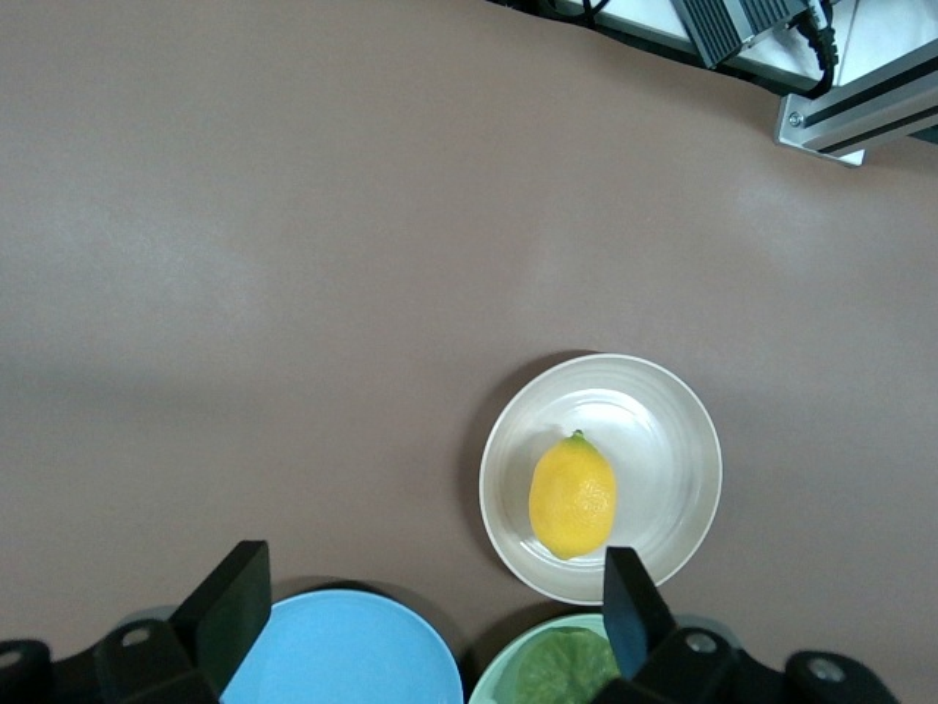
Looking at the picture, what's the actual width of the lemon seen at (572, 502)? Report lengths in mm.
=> 71 mm
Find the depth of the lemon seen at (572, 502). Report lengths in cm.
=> 39.3 cm
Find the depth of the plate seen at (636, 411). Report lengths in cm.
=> 45.2 cm
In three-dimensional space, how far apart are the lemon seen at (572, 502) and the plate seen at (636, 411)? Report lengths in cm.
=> 10.3 cm
